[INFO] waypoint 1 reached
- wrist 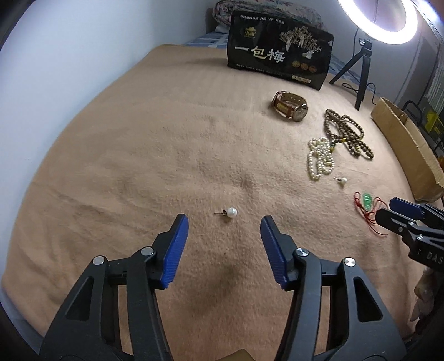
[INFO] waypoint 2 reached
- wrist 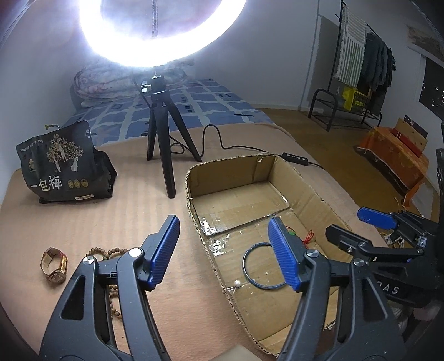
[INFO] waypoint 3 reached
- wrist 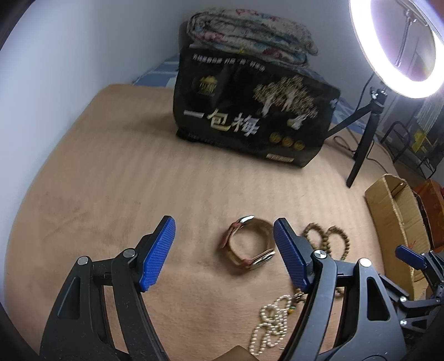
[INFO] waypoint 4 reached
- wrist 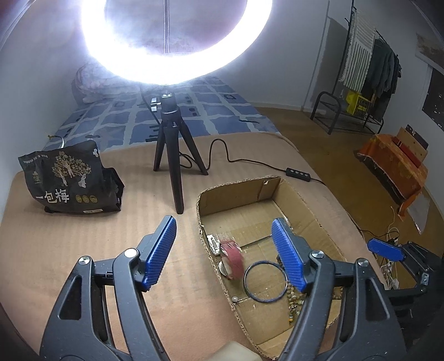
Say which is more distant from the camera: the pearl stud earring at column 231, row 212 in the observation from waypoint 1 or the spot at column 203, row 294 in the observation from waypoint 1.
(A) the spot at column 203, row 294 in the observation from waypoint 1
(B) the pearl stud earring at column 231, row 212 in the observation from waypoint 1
(B)
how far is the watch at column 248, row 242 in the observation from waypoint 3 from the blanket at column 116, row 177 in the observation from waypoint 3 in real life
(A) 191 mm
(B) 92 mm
(A)
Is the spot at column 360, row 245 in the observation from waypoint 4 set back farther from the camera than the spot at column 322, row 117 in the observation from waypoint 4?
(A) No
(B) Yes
(A)
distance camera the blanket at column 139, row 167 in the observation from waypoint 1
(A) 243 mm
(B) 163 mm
(B)
